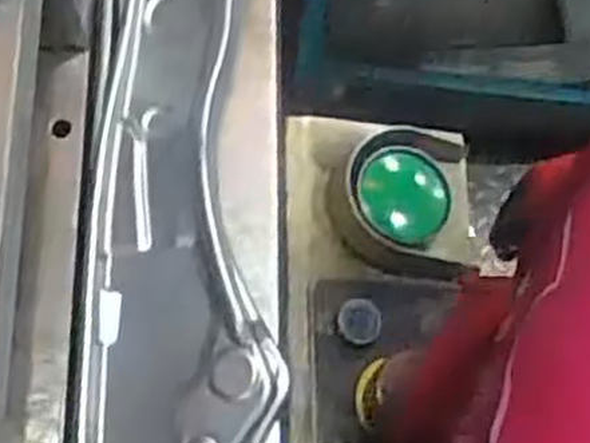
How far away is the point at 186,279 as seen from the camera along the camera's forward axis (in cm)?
61.0

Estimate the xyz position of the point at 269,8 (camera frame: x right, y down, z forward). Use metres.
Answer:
(-0.018, -0.153, 0.712)

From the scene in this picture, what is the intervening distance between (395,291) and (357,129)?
0.400 feet

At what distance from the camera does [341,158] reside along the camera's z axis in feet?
2.29

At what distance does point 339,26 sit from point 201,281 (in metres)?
1.05

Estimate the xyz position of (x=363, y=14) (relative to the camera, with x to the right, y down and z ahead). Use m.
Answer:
(0.110, -0.334, 1.607)

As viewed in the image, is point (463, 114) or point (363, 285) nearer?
point (363, 285)

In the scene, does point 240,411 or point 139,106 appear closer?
point 240,411

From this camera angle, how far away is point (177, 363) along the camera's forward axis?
1.953 ft

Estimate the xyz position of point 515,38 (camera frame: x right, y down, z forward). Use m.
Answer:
(0.357, -0.297, 1.626)

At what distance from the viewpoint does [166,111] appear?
0.66 metres

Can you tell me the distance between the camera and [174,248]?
2.030 feet

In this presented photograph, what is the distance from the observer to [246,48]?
0.69 meters

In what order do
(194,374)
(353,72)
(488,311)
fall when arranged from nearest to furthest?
(488,311)
(194,374)
(353,72)

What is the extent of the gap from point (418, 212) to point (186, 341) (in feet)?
0.73

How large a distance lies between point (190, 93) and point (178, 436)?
22.8cm

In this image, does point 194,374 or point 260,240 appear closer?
point 194,374

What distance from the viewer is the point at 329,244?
0.68 m

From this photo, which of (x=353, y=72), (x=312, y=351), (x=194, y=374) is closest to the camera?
(x=194, y=374)

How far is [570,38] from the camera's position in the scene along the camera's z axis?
1.63 meters

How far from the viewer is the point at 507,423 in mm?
315

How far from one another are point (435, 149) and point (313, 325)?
153mm

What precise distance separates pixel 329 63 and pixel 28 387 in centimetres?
107.6
